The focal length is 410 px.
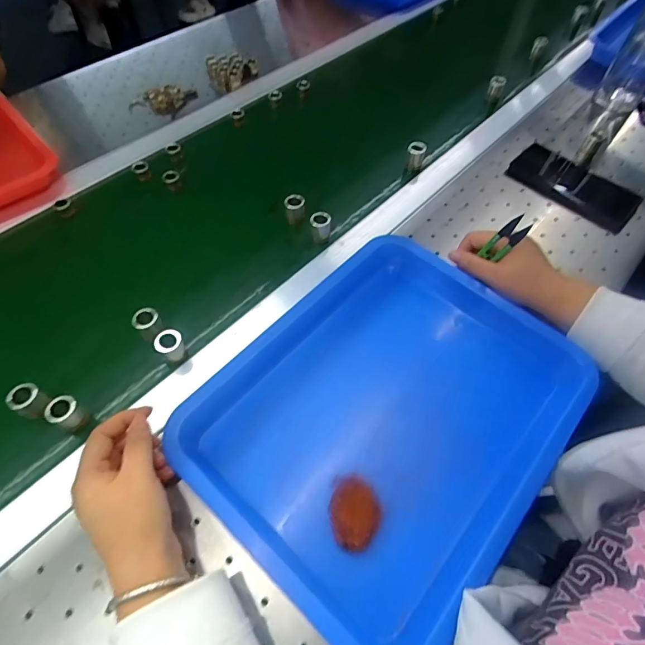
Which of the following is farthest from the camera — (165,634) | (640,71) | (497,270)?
(640,71)

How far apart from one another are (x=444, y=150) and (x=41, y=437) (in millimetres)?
625

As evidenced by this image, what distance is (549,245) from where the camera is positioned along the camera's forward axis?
0.509m

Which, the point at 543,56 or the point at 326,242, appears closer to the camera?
the point at 326,242

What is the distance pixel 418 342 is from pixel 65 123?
0.666 m

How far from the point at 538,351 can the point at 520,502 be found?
144 millimetres

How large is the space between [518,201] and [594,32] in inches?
22.89

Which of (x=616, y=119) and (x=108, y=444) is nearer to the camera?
(x=108, y=444)

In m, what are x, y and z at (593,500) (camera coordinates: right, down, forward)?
(0.235, 0.155, 0.358)

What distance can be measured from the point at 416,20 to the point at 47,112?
0.731 meters

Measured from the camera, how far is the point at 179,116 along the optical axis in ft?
2.112

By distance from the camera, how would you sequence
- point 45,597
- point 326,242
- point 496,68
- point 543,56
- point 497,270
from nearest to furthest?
point 45,597, point 497,270, point 326,242, point 543,56, point 496,68

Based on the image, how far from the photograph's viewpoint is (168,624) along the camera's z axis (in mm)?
240

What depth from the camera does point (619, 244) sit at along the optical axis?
51.3cm

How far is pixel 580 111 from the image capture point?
0.690 m

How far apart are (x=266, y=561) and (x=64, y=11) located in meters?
2.680

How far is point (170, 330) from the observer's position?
0.394 m

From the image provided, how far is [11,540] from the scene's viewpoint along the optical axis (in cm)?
31.8

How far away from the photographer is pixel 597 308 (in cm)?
40.5

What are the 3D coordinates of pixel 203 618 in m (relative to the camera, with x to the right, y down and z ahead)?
(-0.070, 0.176, 0.246)

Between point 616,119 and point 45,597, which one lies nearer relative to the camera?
point 45,597

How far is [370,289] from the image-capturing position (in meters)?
0.438

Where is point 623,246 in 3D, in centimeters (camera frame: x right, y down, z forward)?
(37.3, -9.4, 51.2)
